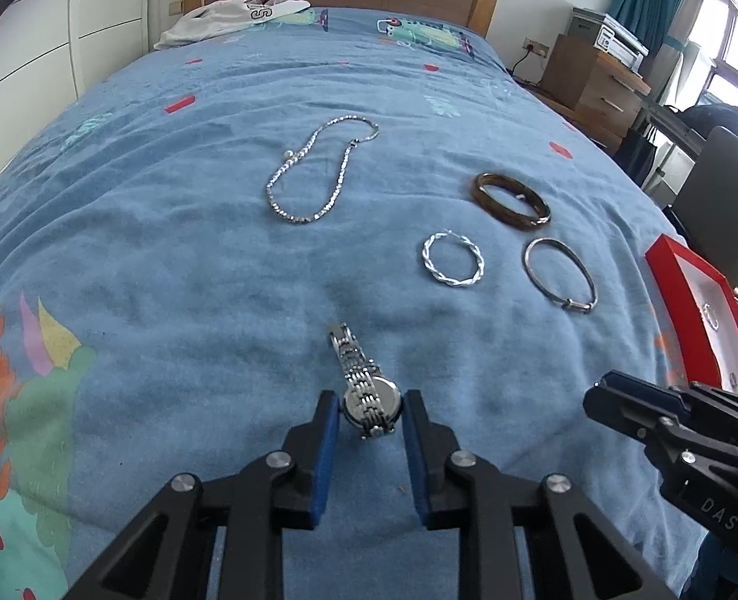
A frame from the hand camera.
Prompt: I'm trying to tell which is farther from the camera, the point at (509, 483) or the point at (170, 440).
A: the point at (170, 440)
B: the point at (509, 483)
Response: A

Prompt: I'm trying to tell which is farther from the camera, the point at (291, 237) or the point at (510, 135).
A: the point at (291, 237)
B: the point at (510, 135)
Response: B

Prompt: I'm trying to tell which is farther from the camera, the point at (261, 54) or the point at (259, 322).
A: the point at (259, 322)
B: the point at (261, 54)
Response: B

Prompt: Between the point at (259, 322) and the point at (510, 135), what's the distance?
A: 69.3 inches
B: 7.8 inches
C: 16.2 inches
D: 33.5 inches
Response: C

